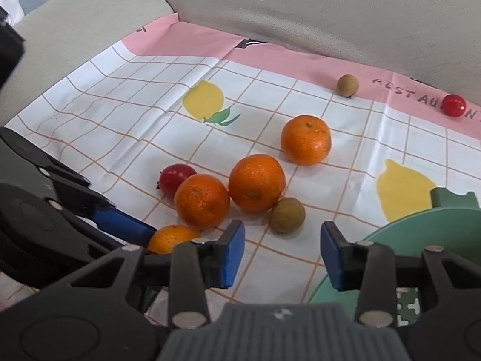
Input: Determine the physical width of the orange at (258, 178). Report lengths in centimetres.
Output: Roughly 4.4 cm.
Input: How far does the red tomato at (171, 178) lie from the point of view of this shot? Report lengths in centimetres.
Output: Roughly 25.8 cm.
Input: Would a 2 cm slot accommodate the small brown fruit at (287, 216) widthwise? Answer yes or no.
Output: No.
Input: At what distance from the camera does the small brown fruit at (287, 216) appear? Report lengths in centimetres.
Output: Roughly 24.1 cm.
Input: What's the spatial distance between the small brown fruit at (287, 216) and the orange at (258, 178)? Report lengths in centimetres.
Output: Roughly 3.6 cm.
